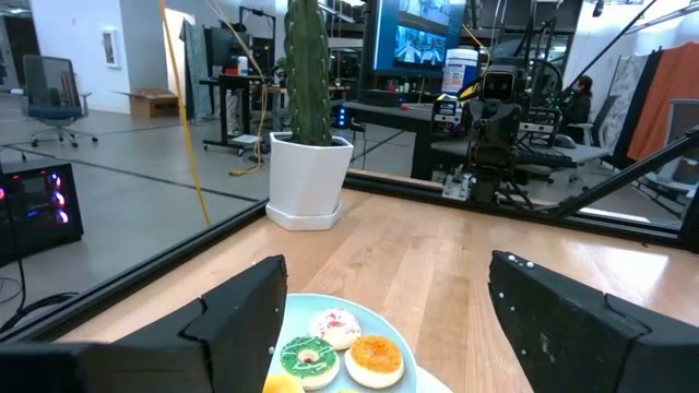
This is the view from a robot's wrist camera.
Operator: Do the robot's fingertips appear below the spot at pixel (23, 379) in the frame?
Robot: no
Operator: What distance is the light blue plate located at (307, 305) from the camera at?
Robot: 14.4 inches
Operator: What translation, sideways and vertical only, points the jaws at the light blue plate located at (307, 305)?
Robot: left 2.3 inches / down 6.8 inches
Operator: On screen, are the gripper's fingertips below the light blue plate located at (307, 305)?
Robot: no
